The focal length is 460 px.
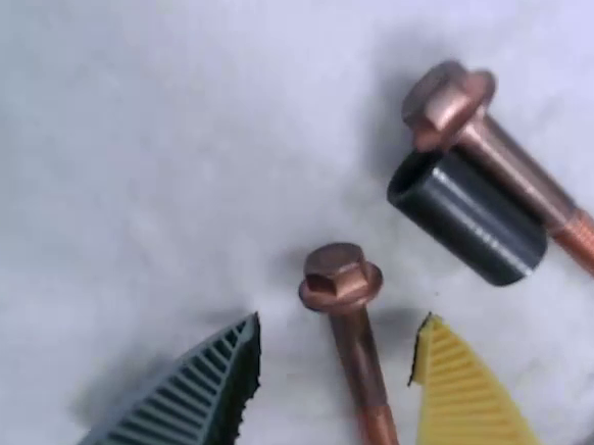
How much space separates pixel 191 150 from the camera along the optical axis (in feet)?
0.369

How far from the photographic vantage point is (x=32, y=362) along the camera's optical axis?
0.420ft

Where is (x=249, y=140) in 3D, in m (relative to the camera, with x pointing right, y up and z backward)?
(-0.012, 0.020, -0.113)

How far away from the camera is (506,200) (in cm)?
10.7

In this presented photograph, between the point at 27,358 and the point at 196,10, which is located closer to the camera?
the point at 196,10

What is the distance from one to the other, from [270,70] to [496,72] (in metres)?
0.053

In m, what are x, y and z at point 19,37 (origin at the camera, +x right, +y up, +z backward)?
(-0.062, 0.042, -0.103)

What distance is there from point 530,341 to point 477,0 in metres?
0.093

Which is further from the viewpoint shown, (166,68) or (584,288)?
(584,288)

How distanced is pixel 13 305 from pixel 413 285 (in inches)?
4.27

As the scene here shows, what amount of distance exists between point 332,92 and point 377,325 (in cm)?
6.5

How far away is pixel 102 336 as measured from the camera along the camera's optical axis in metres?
0.127

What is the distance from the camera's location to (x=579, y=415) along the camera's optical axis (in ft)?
0.470

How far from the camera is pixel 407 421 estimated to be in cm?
14.0

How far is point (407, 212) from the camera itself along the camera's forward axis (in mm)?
107

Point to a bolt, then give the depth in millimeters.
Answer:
(340, 280), 108 millimeters

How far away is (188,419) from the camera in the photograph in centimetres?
8.7

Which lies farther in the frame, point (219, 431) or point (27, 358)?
point (27, 358)
